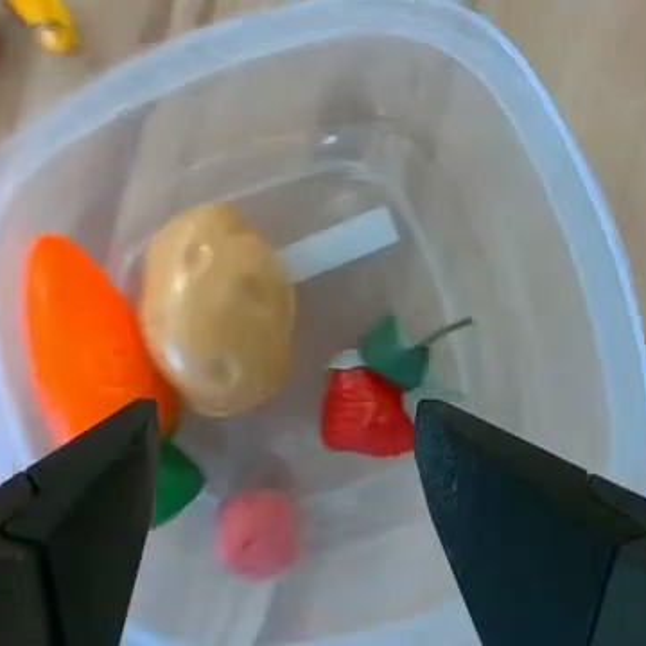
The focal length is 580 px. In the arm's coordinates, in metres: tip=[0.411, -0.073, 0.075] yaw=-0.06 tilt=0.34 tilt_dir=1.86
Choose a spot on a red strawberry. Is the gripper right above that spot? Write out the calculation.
Red strawberry: pixel (368, 424)
Spot straight below the gripper: (309, 379)
Error right in the image ≈ 0.017 m
Error up in the image ≈ -0.009 m
Image right, in the arm's axes = (cos(yaw), sin(yaw)) = (cos(-0.06), sin(-0.06)) = (0.998, -0.060)
Image up, in the arm's axes = (-sin(yaw), cos(yaw)) = (0.060, 0.998)
Move = error right × image right + error up × image up = 0.017 × (0.998, -0.060) + (-0.009) × (0.060, 0.998) = (0.016, -0.010) m
New position = tip + move = (0.411, -0.073) + (0.016, -0.010) = (0.427, -0.083) m
Length of the move = √(0.016² + (-0.010)²) = 0.019 m
Lined up (within 0.02 m)? 0.019 < 0.02, so yes
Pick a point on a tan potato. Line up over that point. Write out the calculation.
Tan potato: pixel (216, 313)
Spot straight below the gripper: (309, 379)
Error right in the image ≈ -0.023 m
Error up in the image ≈ 0.023 m
Image right, in the arm's axes = (cos(yaw), sin(yaw)) = (cos(-0.06), sin(-0.06)) = (0.998, -0.060)
Image up, in the arm's axes = (-sin(yaw), cos(yaw)) = (0.060, 0.998)
Move = error right × image right + error up × image up = -0.023 × (0.998, -0.060) + 0.023 × (0.060, 0.998) = (-0.022, 0.024) m
New position = tip + move = (0.411, -0.073) + (-0.022, 0.024) = (0.389, -0.049) m
Length of the move = √((-0.022)² + 0.024²) = 0.033 m
Lined up already (within 0.02 m)? 0.033 ≥ 0.02, so no
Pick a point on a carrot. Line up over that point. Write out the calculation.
Carrot: pixel (92, 368)
Spot straight below the gripper: (309, 379)
Error right in the image ≈ -0.059 m
Error up in the image ≈ 0.006 m
Image right, in the arm's axes = (cos(yaw), sin(yaw)) = (cos(-0.06), sin(-0.06)) = (0.998, -0.060)
Image up, in the arm's axes = (-sin(yaw), cos(yaw)) = (0.060, 0.998)
Move = error right × image right + error up × image up = -0.059 × (0.998, -0.060) + 0.006 × (0.060, 0.998) = (-0.059, 0.010) m
New position = tip + move = (0.411, -0.073) + (-0.059, 0.010) = (0.352, -0.063) m
Length of the move = √((-0.059)² + 0.010²) = 0.060 m
Lined up already (within 0.02 m)? 0.060 ≥ 0.02, so no
